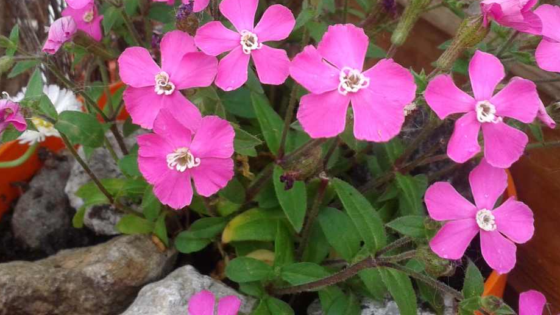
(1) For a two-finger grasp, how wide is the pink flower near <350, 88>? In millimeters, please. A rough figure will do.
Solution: 31 millimetres.
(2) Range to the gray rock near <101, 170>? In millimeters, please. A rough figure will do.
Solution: 357 millimetres.
